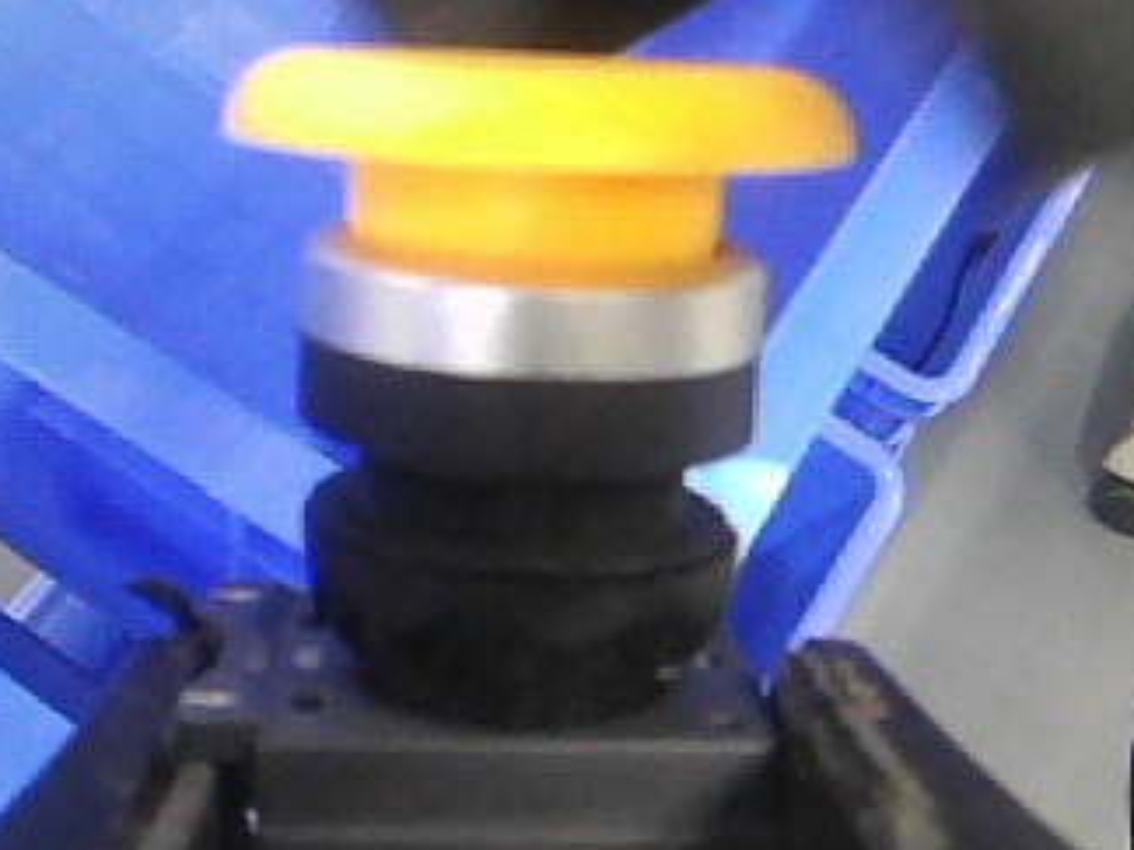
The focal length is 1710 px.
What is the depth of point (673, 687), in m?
0.11
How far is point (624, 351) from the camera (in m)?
0.10
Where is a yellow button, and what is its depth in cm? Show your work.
Pixel: (505, 166)
Edge pixels: (533, 280), (544, 53)
Size in pixels = sqrt((544 - 533)^2 + (280 - 53)^2) = 227 px
Physical size: about 1.3 cm
Distance from the camera = focal length * physical size / size in pixels = 1710 * 1.3 / 227 = 9.8 cm
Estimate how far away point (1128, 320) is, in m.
1.49
